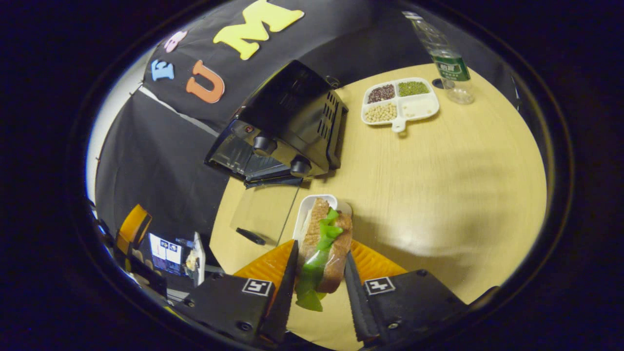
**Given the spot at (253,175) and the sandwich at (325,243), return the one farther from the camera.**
The spot at (253,175).

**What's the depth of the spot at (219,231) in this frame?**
Approx. 661 mm.

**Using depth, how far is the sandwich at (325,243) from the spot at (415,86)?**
Approx. 351 mm.

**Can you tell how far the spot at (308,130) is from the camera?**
Approx. 233 mm.

